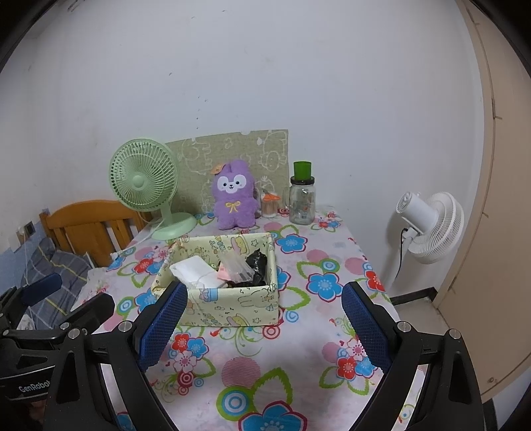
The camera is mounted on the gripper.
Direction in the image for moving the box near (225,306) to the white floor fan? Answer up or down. Up.
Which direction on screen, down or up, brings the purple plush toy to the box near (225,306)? Down.
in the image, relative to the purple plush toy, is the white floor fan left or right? Right.
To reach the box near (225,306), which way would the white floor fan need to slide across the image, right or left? Left.
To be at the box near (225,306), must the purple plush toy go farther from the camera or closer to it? Closer.
